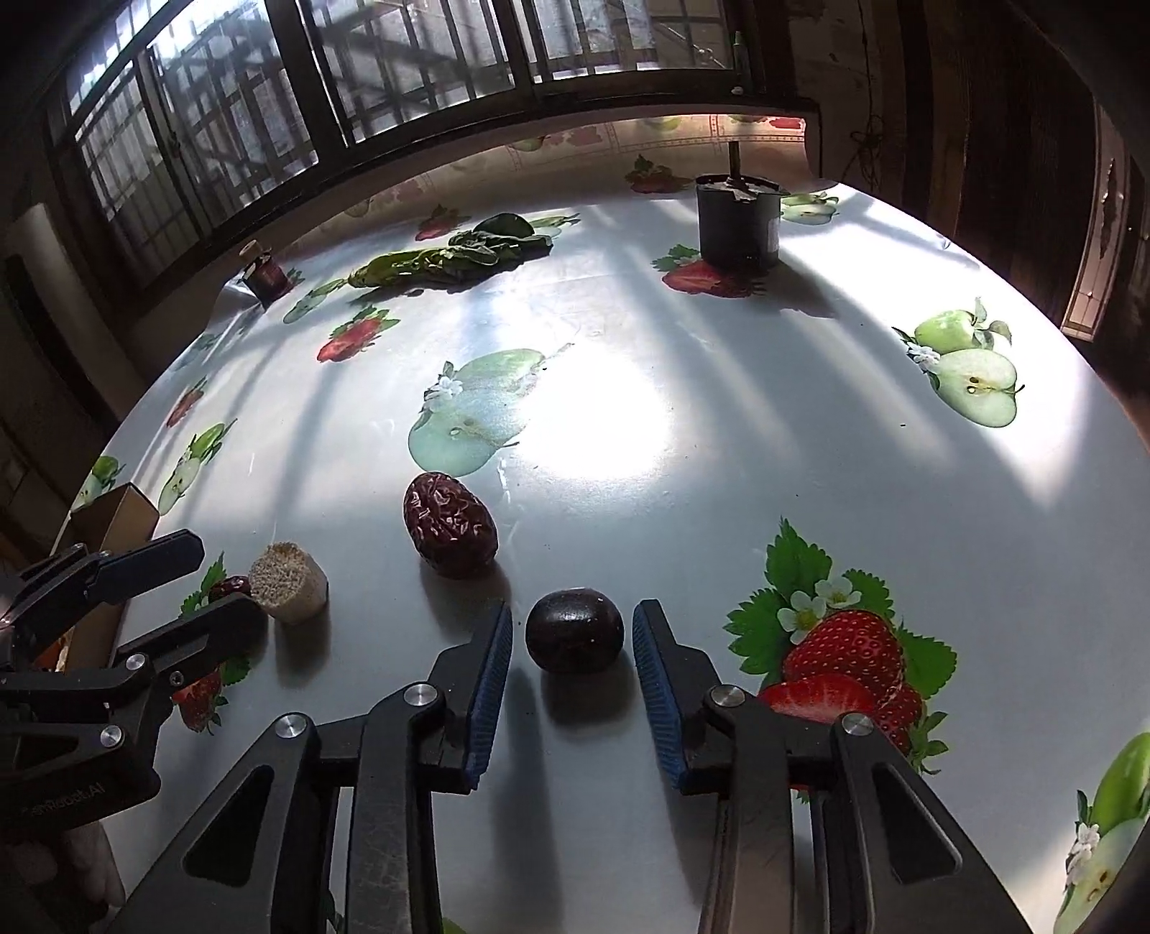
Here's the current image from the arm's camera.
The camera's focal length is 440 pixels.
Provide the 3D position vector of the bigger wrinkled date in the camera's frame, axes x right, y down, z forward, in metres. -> (-0.038, 0.009, 0.137)
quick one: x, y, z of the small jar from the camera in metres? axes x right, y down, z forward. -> (-0.441, -0.319, 0.471)
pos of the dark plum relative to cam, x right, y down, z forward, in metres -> (0.002, 0.035, 0.112)
